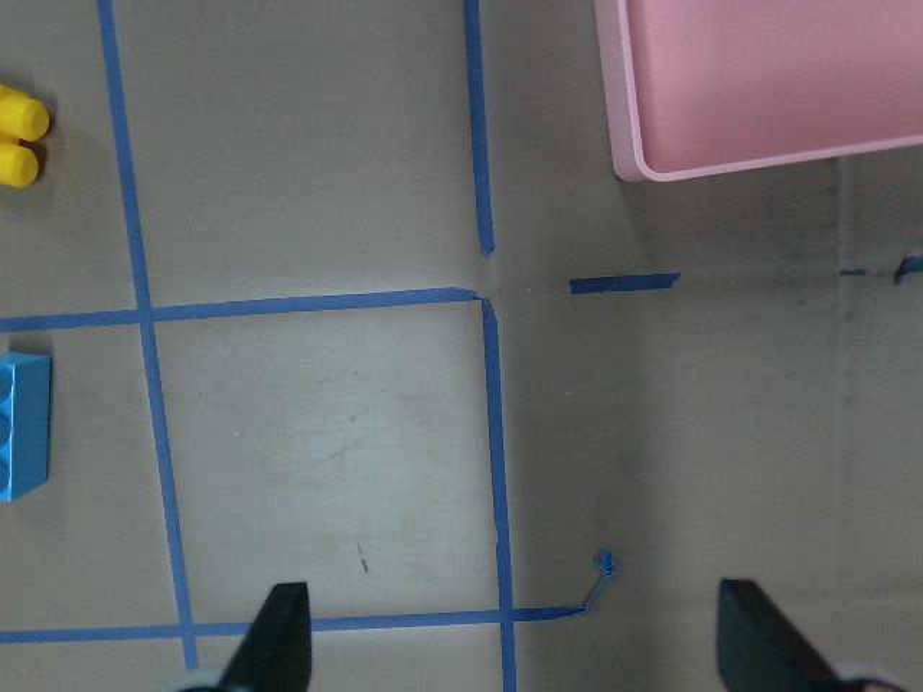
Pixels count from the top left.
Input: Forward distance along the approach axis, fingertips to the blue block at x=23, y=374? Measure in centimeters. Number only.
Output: 28.7
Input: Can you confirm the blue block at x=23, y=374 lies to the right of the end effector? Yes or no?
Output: no
